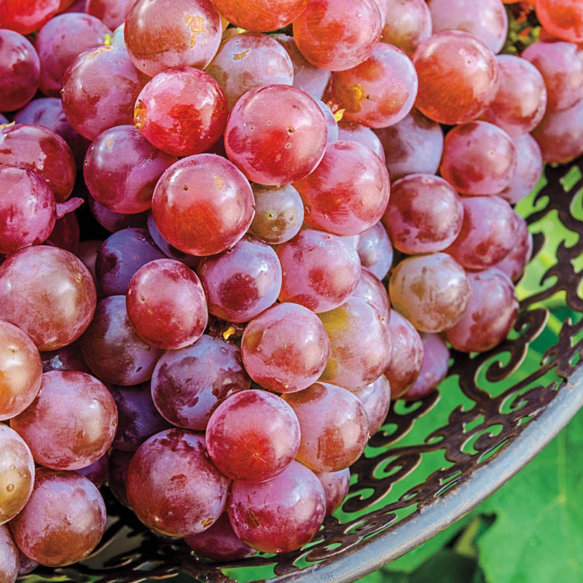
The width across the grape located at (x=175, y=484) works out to 2.0 centimeters.
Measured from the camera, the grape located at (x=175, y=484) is 18.2 centimeters away.
